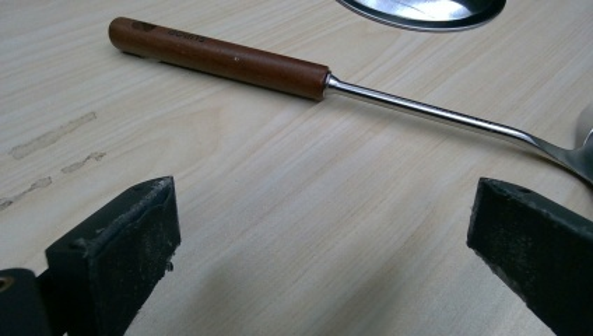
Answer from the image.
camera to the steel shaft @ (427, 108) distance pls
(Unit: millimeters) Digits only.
154
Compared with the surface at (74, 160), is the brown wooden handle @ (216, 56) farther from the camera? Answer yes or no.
yes
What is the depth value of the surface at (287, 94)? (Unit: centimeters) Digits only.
16.7
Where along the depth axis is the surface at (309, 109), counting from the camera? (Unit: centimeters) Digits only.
16.2
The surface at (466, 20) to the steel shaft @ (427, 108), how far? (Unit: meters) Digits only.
0.109
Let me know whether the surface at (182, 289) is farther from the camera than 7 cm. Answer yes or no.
yes
